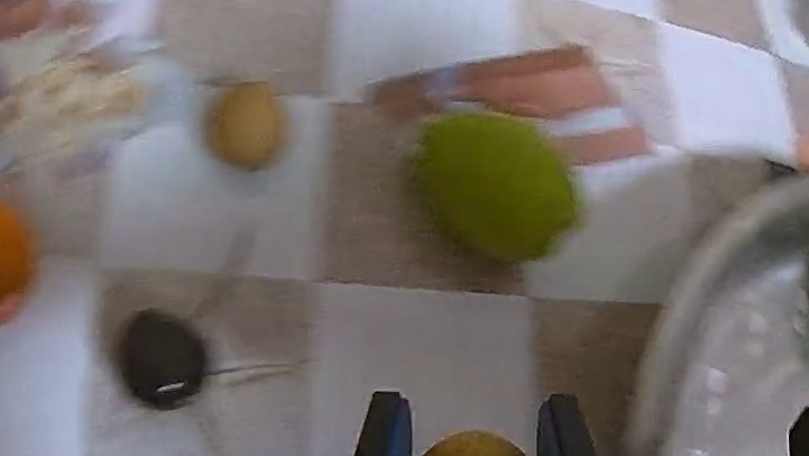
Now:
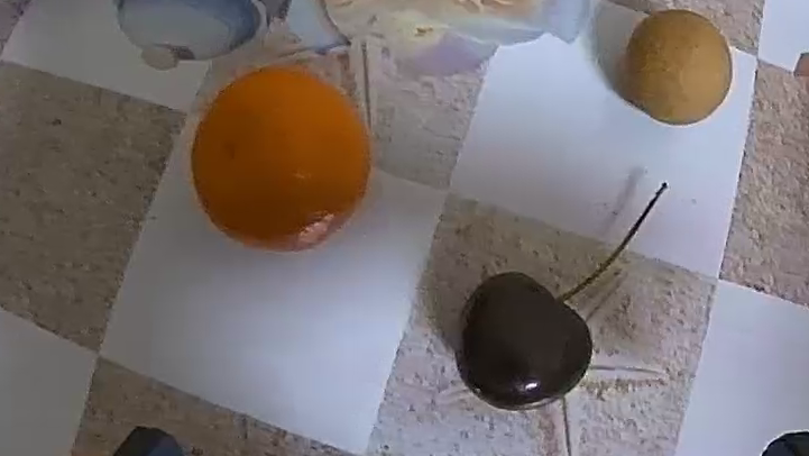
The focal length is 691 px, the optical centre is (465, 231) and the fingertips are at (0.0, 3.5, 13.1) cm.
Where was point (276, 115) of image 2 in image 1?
out of view
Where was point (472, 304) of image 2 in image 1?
[126, 340]
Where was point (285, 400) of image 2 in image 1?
[18, 442]
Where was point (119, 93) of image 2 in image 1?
out of view
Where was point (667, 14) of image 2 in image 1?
[245, 86]
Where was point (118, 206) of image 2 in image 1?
out of view
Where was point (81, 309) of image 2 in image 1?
out of view
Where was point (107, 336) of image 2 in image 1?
out of view
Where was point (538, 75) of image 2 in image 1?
[150, 158]
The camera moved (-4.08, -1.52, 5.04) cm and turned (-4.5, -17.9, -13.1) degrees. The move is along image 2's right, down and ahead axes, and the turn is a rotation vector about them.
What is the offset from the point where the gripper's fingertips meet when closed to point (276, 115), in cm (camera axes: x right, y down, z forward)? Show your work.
Same point in image 1: out of view, so can't triangulate
Depth by eye ≈ 12.5 cm
Right of the camera ≈ -3.6 cm
Down from the camera ≈ -2.2 cm
Offset = (right, down, depth) − fingertips = (-3.6, -2.2, 12.5) − (0.0, 3.5, 13.1) = (-3.6, -5.7, -0.6) cm
Would closing now pinch that exact spot? no
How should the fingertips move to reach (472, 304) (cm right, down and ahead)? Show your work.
Same point in image 1: (126, 340)
Lens distortion: too large to triangulate
Depth by eye ≈ 13.7 cm
Right of the camera = (x − centre x) × depth ÷ focal length = (472 − 465) × 13.7 ÷ 691 = 0.1 cm
Down from the camera = (y − centre y) × depth ÷ focal length = (304 − 231) × 13.7 ÷ 691 = 1.4 cm
Offset = (right, down, depth) − fingertips = (0.1, 1.4, 13.7) − (0.0, 3.5, 13.1) = (0.1, -2.1, 0.6) cm
Would closing now pinch that exact spot? maybe
